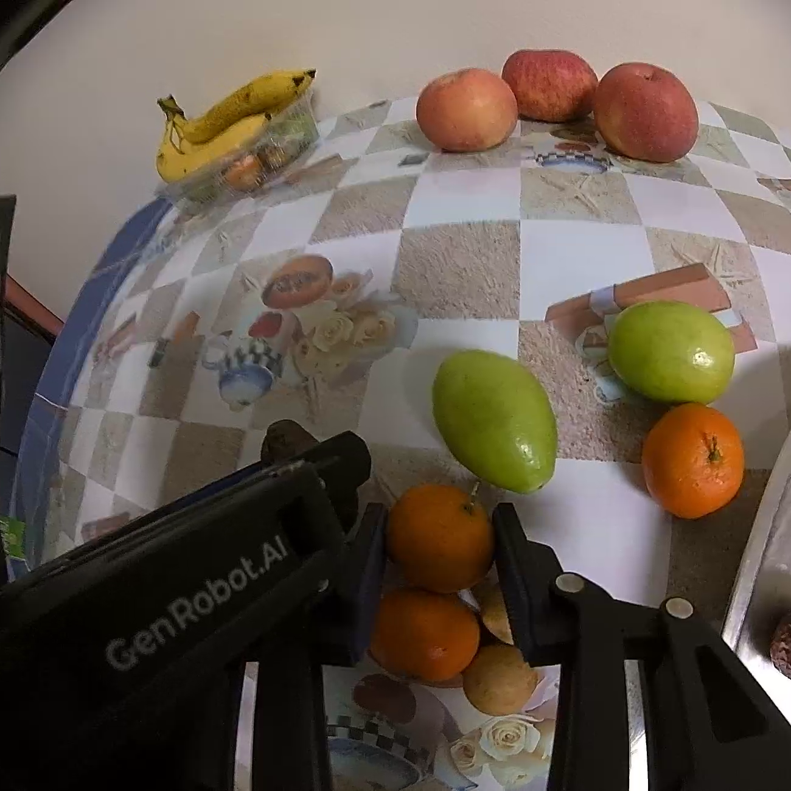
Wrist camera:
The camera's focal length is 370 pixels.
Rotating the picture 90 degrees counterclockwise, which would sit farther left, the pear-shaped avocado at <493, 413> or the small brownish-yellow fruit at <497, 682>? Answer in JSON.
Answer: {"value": "the pear-shaped avocado"}
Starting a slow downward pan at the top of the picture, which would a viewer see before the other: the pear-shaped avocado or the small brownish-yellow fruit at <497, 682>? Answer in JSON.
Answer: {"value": "the pear-shaped avocado"}
